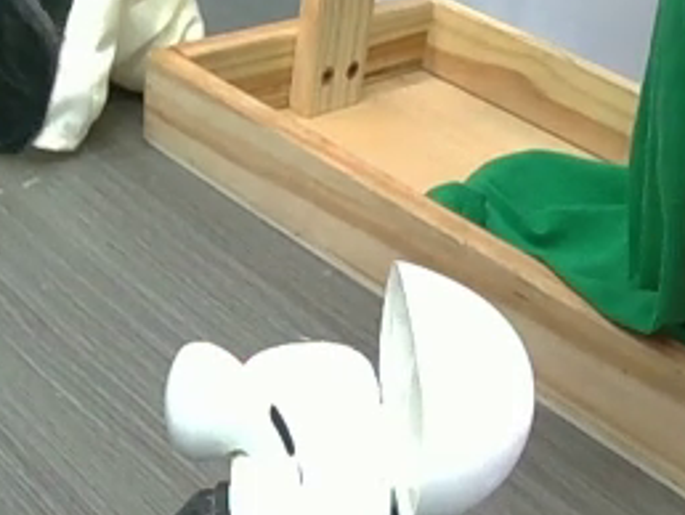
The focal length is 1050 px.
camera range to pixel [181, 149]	0.567 meters
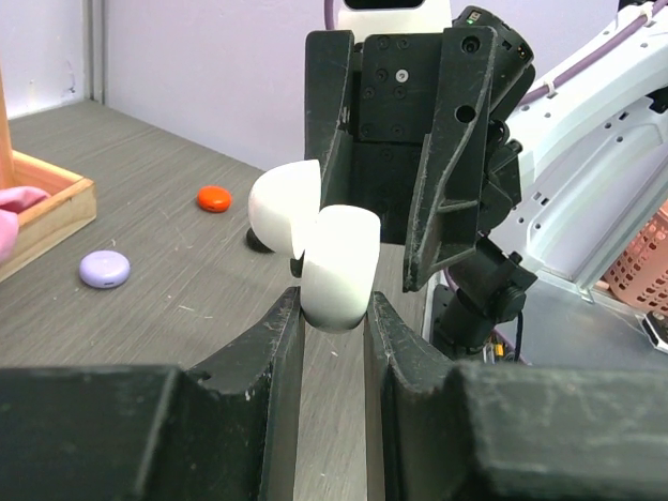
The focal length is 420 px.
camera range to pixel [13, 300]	0.402 meters
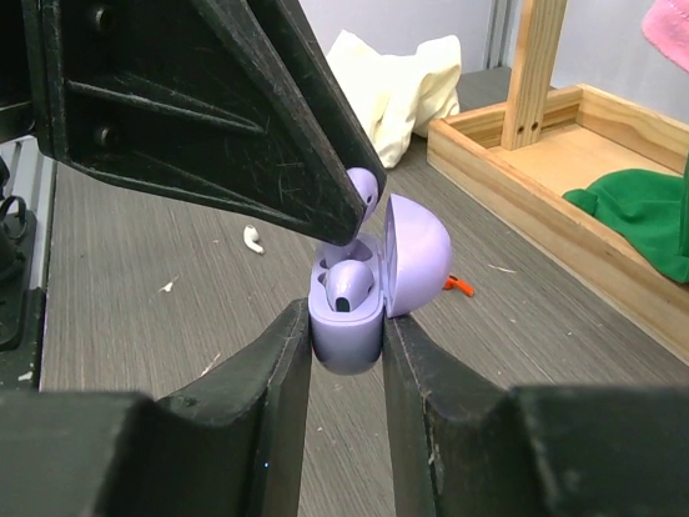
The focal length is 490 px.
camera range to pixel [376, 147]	0.553 meters
